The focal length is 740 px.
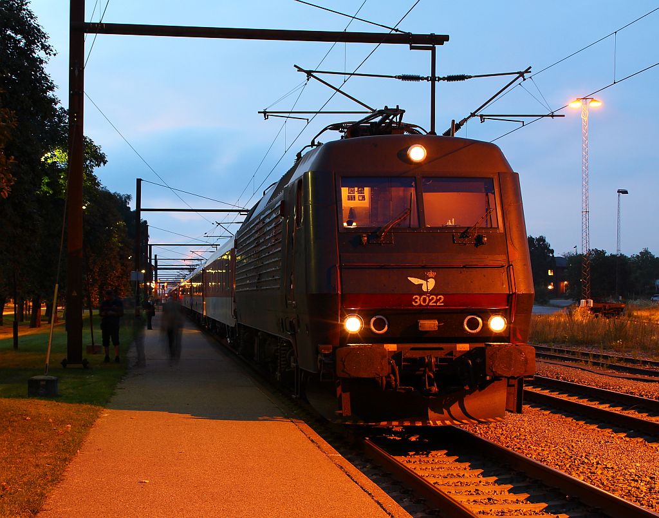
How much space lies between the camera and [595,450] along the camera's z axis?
7902 millimetres

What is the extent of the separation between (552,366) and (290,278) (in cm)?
979

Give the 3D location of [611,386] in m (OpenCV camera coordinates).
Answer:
(5.06, 2.30, 13.24)

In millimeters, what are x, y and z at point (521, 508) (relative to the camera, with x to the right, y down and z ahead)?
(1485, 1928, 5695)

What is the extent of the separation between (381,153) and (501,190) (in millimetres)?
1471

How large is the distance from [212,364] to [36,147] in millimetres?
6151

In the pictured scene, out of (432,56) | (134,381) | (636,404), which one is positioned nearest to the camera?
(636,404)

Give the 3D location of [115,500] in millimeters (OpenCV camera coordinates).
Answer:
(-1626, 1836, 5598)

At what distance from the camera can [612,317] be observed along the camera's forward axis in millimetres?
26797

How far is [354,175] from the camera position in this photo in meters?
8.45

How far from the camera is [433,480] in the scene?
21.9 feet

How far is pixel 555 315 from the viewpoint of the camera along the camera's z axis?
1304 inches

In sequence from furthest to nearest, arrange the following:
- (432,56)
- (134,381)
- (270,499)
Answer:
(432,56) > (134,381) > (270,499)

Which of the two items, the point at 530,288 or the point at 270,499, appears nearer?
the point at 270,499

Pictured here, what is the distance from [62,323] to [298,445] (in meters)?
44.2

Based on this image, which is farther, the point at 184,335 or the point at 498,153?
the point at 184,335

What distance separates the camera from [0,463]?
6.72 meters

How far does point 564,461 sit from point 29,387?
7726mm

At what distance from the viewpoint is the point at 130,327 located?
3819 centimetres

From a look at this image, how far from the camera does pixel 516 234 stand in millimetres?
8445

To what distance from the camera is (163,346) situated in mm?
19078

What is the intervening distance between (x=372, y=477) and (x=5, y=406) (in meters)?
5.43

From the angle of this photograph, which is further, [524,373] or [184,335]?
[184,335]
